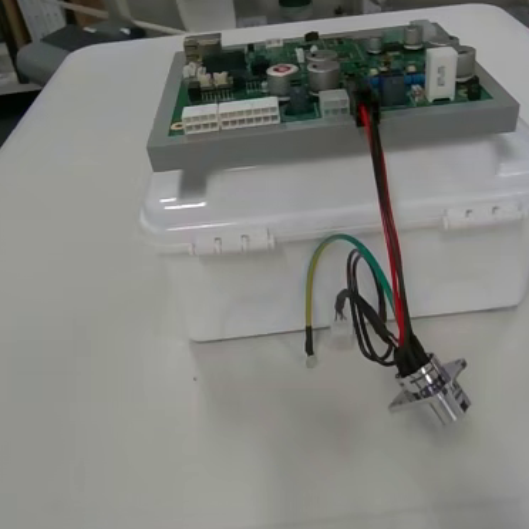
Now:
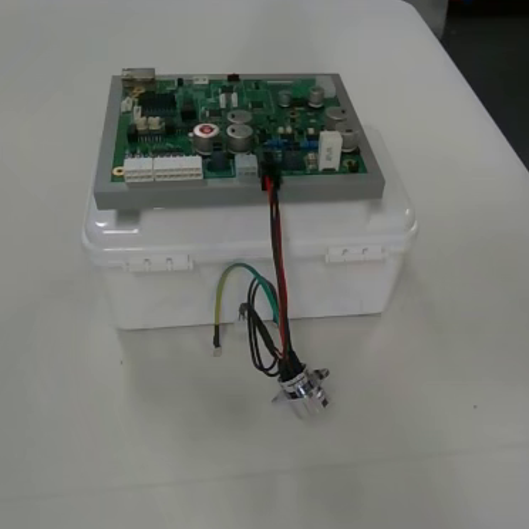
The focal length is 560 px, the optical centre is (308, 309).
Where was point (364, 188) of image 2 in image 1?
[491, 117]
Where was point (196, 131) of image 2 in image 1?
[270, 71]
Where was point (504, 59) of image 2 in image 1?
out of view
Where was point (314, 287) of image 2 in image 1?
[430, 270]
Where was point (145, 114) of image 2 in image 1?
[210, 72]
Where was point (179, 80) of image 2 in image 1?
[250, 46]
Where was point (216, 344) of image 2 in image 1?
[309, 352]
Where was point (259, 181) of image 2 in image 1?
[352, 117]
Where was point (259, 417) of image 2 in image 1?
[370, 439]
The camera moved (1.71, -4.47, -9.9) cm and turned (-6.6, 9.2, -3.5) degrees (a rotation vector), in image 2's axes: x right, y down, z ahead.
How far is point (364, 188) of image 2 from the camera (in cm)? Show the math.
Same point in image 1: (491, 117)
Lens distortion: small
Corrected for the turn = (491, 117) rotated by (6.6, -9.2, 3.5) degrees = (415, 60)
Disparity in y = 60 - 188 = -128 px
Pixels from centre = 60 - 309 = -249 px
Depth = (focal length · move down - pixels from centre · move ahead) / disparity = (560 · (-4.47) - (-249) · (-9.9)) / (-128) = (-2503.2 - 2465.1) / (-128) = -4968.3 / (-128) = 38.8 cm
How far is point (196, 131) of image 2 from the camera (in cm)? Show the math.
Same point in image 1: (270, 71)
Lens distortion: small
Corrected for the turn = (270, 71) rotated by (6.6, -9.2, 3.5) degrees = (191, -21)
Disparity in y = -21 - 131 = -152 px
Pixels from centre = -21 - 309 = -330 px
Depth = (focal length · move down - pixels from centre · move ahead) / disparity = (560 · (-4.47) - (-330) · (-9.9)) / (-152) = (-2503.2 - 3267) / (-152) = -5770.2 / (-152) = 38.0 cm
